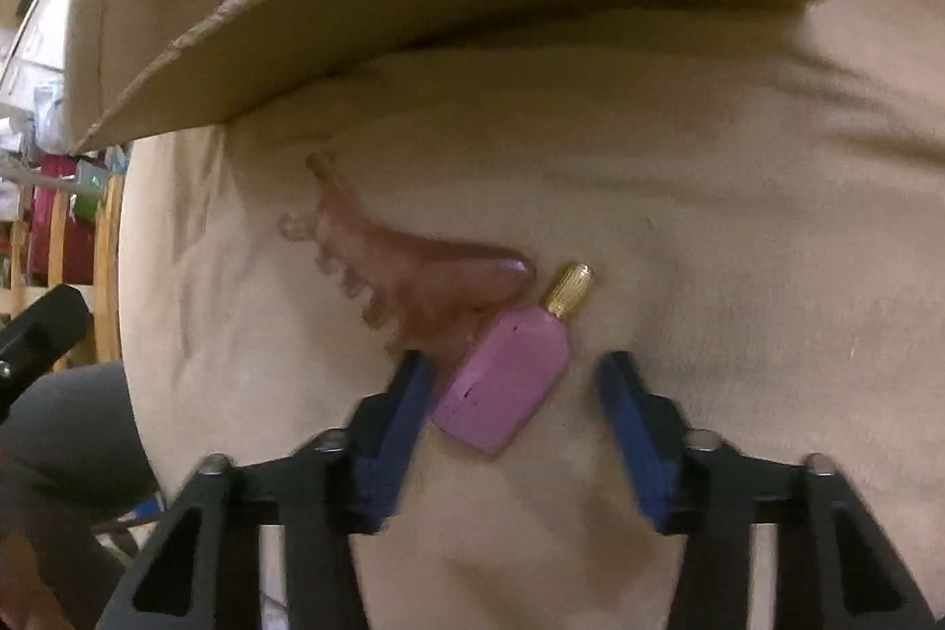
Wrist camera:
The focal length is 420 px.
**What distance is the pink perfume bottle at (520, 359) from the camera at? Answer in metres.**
Depth: 0.113 m.

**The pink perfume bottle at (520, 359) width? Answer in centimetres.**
I'd estimate 2.4 cm.

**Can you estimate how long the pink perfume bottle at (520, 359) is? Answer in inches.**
2.4 in, roughly.

